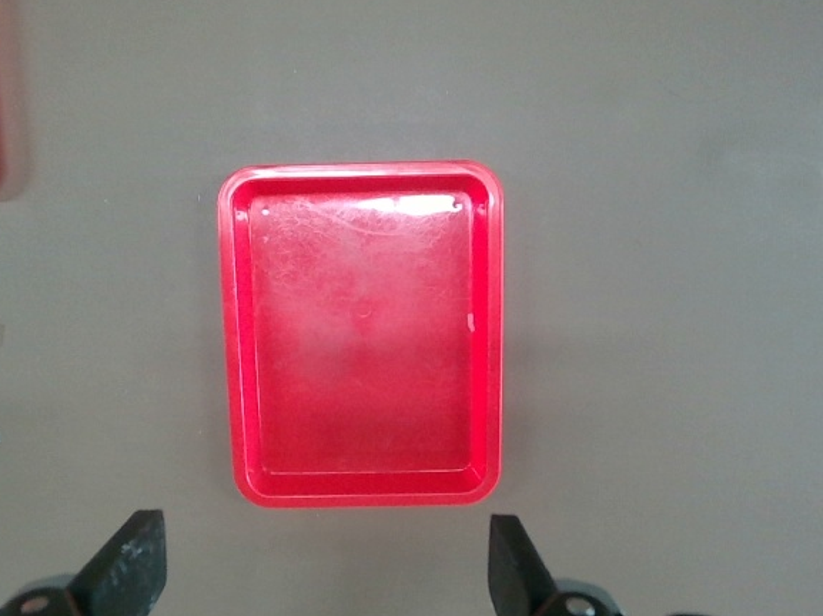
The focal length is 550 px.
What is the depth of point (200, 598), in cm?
60.3
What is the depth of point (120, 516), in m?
0.59
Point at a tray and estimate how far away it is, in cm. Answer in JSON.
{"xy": [361, 270], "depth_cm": 54.9}
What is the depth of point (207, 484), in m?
0.58
